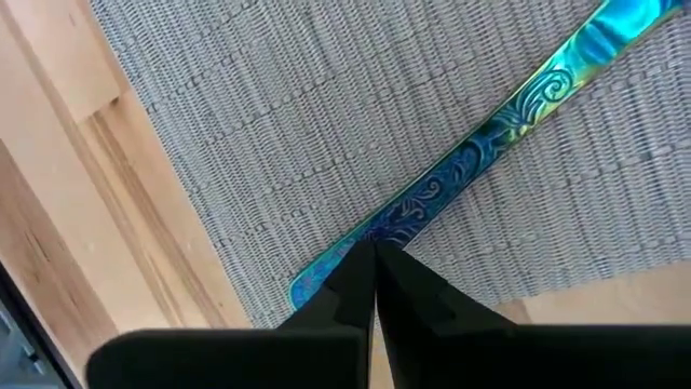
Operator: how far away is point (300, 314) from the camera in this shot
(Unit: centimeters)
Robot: It's 6.2 cm away.
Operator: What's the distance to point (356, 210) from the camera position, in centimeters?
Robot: 11.5 cm from the camera.
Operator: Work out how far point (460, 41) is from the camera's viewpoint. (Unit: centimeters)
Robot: Its depth is about 9.3 cm.
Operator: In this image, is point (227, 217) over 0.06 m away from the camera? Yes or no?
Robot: Yes
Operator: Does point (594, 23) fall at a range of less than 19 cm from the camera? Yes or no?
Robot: Yes
